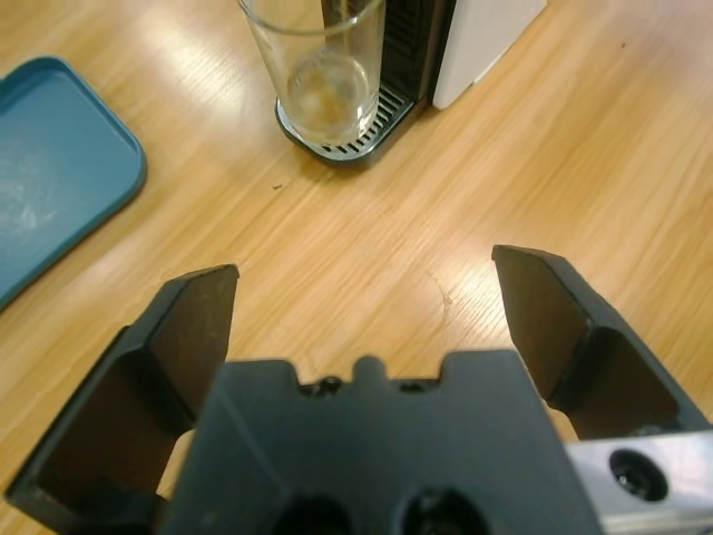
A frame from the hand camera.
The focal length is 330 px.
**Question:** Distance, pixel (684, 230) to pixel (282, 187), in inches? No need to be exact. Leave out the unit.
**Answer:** 12

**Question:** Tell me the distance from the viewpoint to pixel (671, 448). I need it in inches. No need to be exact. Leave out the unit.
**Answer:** 2

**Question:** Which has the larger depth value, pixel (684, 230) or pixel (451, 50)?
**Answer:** pixel (684, 230)

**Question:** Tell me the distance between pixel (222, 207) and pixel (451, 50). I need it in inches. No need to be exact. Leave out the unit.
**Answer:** 7

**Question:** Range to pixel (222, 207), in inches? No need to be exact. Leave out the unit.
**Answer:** 10

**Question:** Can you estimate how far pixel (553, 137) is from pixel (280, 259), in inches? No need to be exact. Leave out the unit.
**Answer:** 9

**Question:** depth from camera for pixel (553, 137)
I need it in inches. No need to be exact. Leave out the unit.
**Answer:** 10

